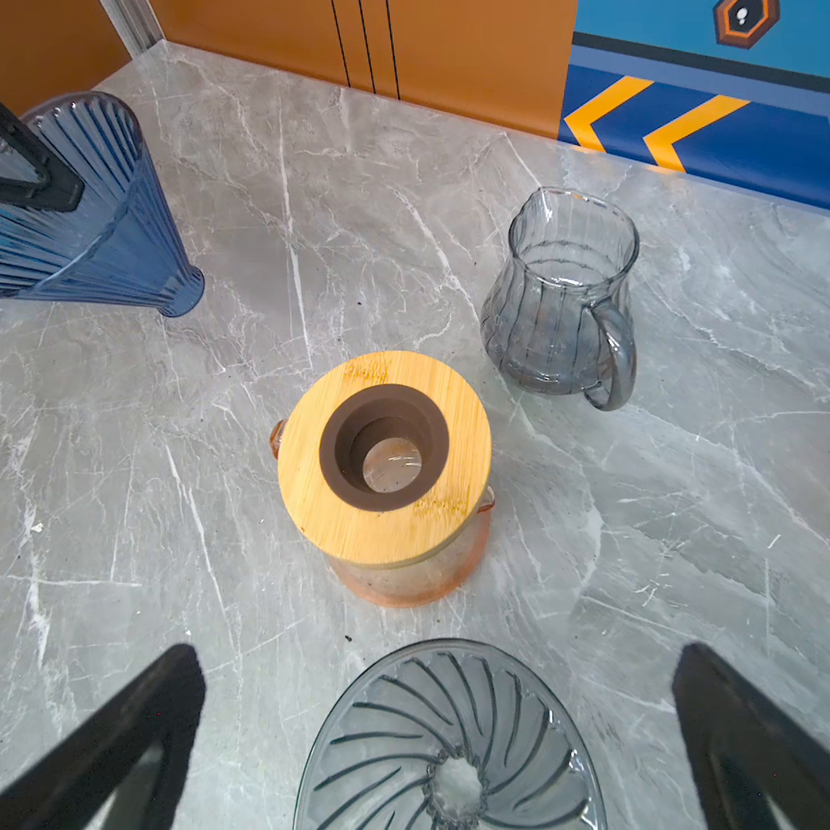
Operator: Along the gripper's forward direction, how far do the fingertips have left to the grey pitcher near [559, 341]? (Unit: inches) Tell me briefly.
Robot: Around 8.6 inches to go.
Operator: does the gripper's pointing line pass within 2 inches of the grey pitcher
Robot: Nope.
